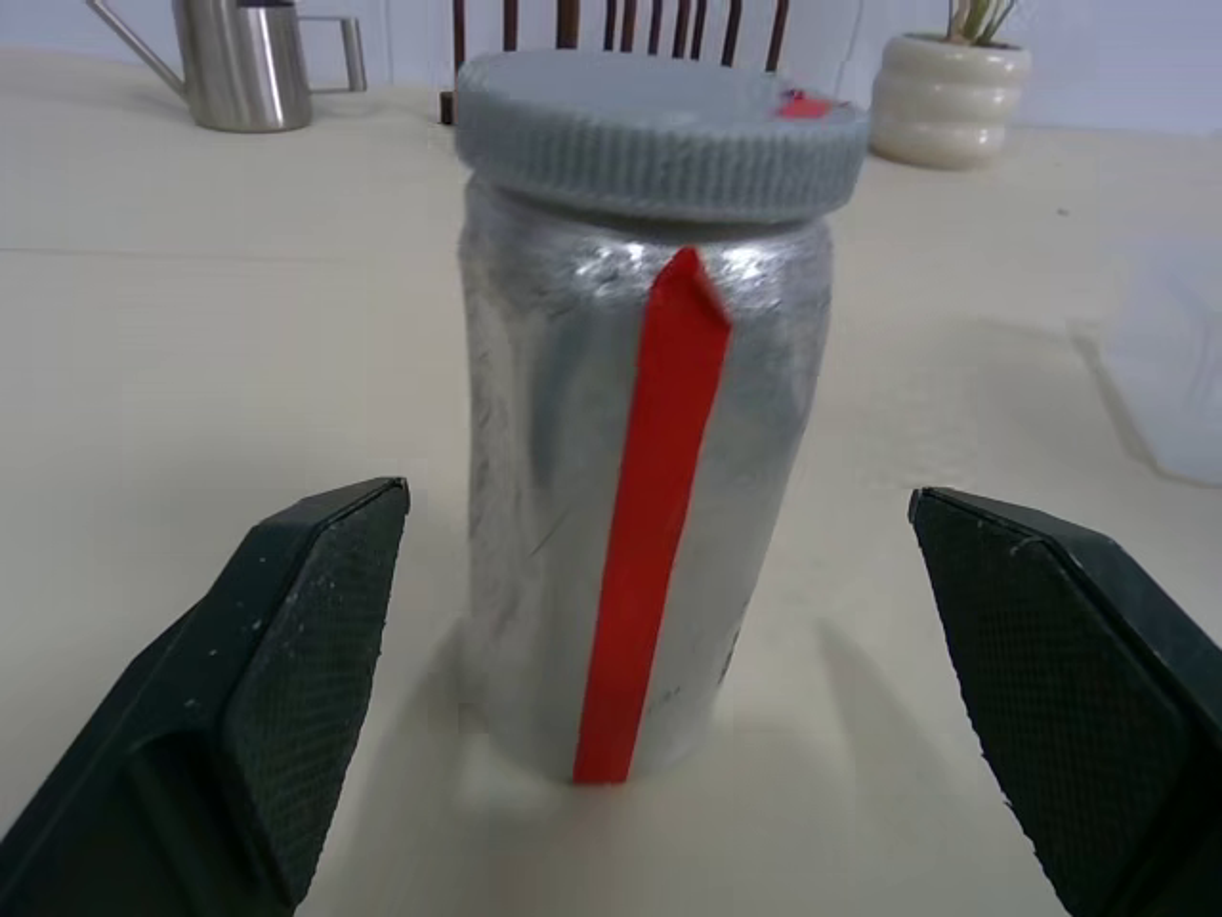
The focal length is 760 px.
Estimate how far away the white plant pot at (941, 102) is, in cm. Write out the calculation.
Actual size ~ 9.0 cm
Endpoints: (874, 93), (1010, 113)
Size in the image = sqrt((1010 - 874)**2 + (113 - 93)**2) = 137 px
Distance from the camera = focal length * actual size / size in the image = 760 * 9.0 / 137 = 49.9 cm
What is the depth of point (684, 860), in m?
0.11
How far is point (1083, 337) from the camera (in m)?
0.28
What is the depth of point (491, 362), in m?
0.08
